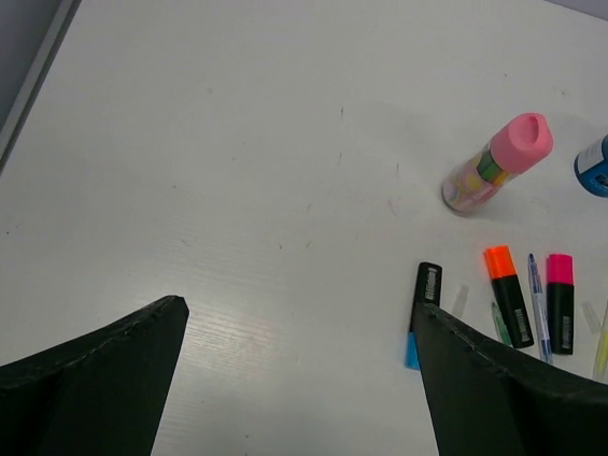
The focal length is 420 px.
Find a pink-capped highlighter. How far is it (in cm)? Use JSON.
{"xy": [559, 264], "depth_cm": 44.3}
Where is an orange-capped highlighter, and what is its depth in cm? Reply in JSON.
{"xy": [499, 260], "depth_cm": 43.2}
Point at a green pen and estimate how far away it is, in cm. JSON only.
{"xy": [502, 330], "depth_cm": 42.3}
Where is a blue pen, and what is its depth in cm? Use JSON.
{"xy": [535, 282], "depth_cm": 44.4}
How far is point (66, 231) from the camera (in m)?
0.377
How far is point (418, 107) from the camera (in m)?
0.481
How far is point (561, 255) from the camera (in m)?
0.446
